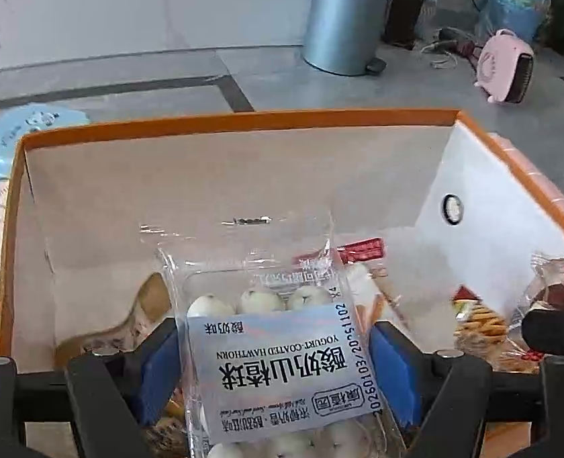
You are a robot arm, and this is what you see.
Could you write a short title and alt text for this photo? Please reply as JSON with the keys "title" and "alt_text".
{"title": "Snack Pack in the Gripper", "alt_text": "A gripper with blue pads holds a clear package of round white snacks above an open box containing other packaged snacks."}

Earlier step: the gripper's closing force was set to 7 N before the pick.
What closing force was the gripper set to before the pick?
It was set to 7 N.

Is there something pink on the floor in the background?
Yes, near the top right.

Need depth of the orange box near (240, 119) from the camera. (Unit: meters)
0.285

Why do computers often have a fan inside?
A fan moves air over the hot parts so that they don't overheat.

depth from camera for the spot at (406, 79)
(Unit: meters)
1.606

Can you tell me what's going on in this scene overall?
A black gripper with blue pads is holding a clear package of white, ball-shaped snacks over an open box with a white inside and an orange-brown rim. Other packaged snacks lie in the box, and a grey floor with a few household items is visible behind it.

